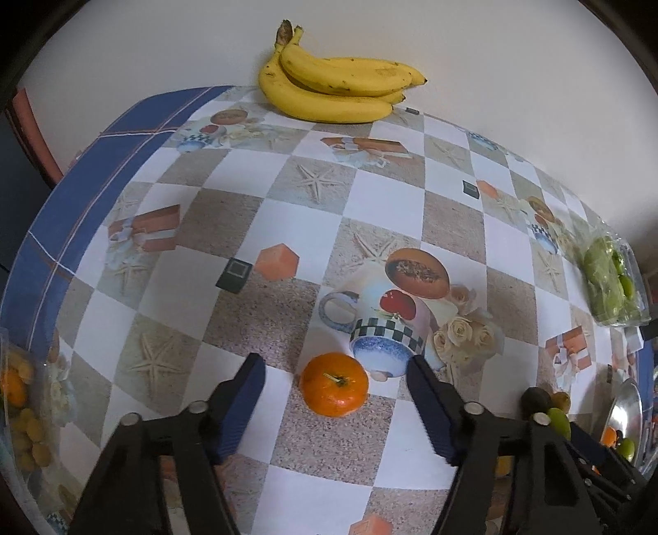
check: width of the small orange mandarin < 3.2 inches? (Y/N)
Y
I'd like the distance from the camera to the small orange mandarin.
From the viewpoint of this photo, the small orange mandarin is 4.8 inches away.
